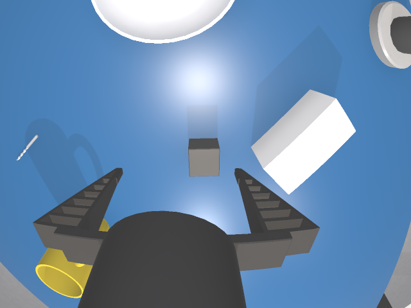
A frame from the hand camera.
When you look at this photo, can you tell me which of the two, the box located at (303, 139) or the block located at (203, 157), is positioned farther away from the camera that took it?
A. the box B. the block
B. the block
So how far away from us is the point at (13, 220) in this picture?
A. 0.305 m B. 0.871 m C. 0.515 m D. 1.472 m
A. 0.305 m
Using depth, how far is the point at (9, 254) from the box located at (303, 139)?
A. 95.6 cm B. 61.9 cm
B. 61.9 cm
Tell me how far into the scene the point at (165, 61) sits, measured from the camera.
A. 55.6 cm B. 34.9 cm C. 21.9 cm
C. 21.9 cm
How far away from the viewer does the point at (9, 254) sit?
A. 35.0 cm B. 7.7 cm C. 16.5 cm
A. 35.0 cm
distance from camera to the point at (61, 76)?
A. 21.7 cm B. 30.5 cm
A. 21.7 cm
